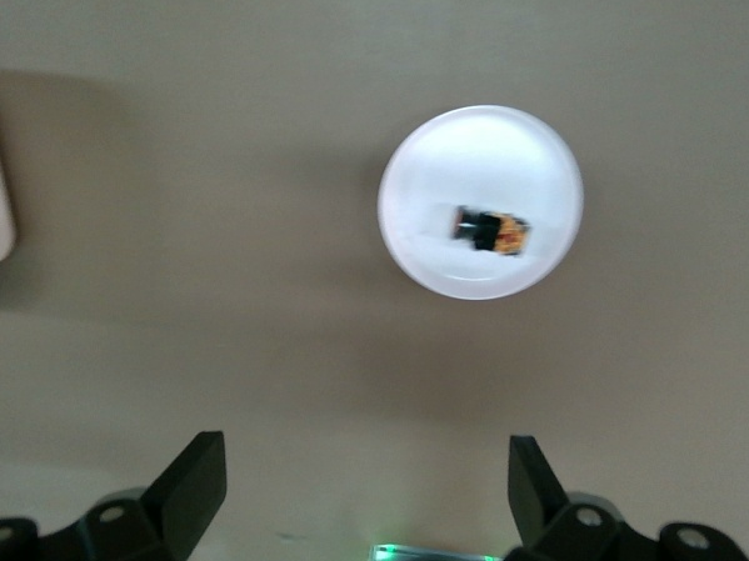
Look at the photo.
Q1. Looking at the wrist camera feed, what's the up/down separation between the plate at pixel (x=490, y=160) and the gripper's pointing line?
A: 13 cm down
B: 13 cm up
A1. B: 13 cm up

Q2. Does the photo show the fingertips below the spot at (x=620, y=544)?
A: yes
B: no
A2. B: no

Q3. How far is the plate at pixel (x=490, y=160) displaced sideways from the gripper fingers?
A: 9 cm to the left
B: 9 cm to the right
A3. B: 9 cm to the right

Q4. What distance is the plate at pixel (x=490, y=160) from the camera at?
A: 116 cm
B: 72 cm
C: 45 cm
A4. C: 45 cm

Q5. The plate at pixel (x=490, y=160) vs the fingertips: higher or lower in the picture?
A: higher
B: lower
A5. A: higher

